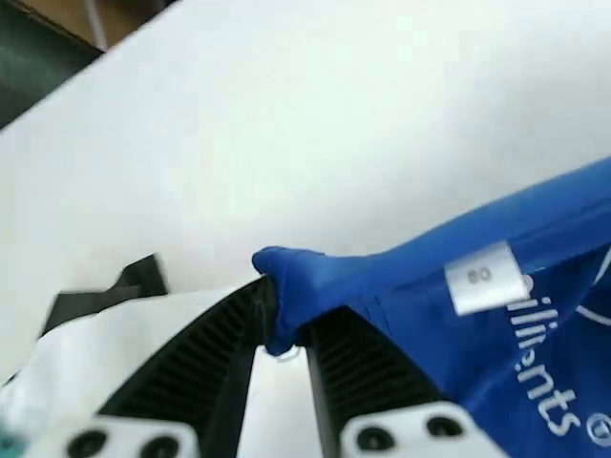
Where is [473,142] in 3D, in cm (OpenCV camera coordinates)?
(9.7, -5.0, 25.1)

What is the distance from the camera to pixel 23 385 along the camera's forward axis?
245 mm

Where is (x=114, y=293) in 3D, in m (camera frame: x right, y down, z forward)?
(-0.121, 0.041, 0.275)

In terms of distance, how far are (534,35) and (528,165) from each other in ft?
0.257

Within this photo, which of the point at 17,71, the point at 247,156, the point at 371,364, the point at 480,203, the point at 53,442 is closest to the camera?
the point at 53,442

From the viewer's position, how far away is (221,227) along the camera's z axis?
29.8 cm

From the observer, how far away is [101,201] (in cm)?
34.1

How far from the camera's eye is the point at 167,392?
8.5cm

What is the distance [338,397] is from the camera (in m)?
0.088

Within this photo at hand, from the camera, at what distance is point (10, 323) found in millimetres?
354

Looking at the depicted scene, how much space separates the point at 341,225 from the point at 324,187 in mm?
28

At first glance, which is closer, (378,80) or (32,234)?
(378,80)

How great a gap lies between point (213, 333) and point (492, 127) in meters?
0.212

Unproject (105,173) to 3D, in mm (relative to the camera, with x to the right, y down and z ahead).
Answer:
(-159, -44, 345)

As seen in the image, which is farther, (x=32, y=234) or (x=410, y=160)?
(x=32, y=234)

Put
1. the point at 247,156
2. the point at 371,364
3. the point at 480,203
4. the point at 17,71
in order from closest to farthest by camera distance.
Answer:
the point at 371,364
the point at 480,203
the point at 247,156
the point at 17,71

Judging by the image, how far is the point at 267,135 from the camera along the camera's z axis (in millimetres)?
299

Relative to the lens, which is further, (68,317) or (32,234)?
(32,234)

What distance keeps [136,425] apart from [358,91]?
249mm

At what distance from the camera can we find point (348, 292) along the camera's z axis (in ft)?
0.376

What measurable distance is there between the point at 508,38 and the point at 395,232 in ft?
0.432

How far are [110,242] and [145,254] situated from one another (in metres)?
0.036

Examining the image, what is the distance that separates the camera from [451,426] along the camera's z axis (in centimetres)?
7.7
